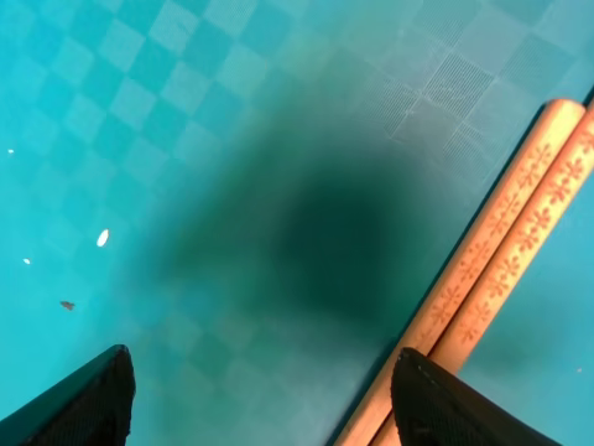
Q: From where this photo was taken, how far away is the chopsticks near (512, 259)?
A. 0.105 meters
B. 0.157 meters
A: A
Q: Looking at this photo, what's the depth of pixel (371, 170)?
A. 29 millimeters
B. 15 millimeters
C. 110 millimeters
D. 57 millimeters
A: C
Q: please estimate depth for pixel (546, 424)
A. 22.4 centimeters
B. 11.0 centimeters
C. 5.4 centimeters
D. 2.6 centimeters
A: B
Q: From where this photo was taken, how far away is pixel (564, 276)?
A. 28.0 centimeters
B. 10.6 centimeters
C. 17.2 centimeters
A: B
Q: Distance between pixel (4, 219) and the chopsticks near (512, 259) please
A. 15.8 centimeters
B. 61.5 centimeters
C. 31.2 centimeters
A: A
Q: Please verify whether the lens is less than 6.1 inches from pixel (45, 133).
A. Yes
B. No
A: A
